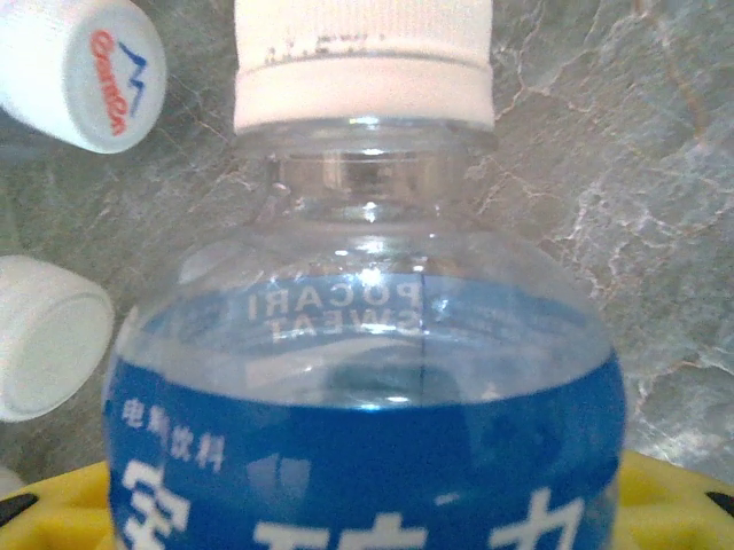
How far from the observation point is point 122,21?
0.298 ft

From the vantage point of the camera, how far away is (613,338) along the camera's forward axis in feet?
0.362

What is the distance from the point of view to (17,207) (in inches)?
5.12

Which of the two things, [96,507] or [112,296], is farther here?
[112,296]

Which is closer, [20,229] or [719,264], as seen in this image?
[719,264]

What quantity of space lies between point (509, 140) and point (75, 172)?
120 mm

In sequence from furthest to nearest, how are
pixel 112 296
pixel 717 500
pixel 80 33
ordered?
1. pixel 112 296
2. pixel 80 33
3. pixel 717 500

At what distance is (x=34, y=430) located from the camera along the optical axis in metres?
0.131

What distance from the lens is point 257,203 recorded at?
0.121 meters

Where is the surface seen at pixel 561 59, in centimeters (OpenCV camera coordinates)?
(4.9, -5.4, 11.0)

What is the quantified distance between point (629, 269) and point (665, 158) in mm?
28

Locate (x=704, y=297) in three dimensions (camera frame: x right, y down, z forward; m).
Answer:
(0.083, 0.005, 0.107)

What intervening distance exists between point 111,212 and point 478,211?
101 mm

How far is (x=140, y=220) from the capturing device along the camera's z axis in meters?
0.126

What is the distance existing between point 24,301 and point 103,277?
1.54 inches

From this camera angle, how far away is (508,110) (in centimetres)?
11.2

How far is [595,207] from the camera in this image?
0.110m

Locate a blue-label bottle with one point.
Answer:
(367, 460)
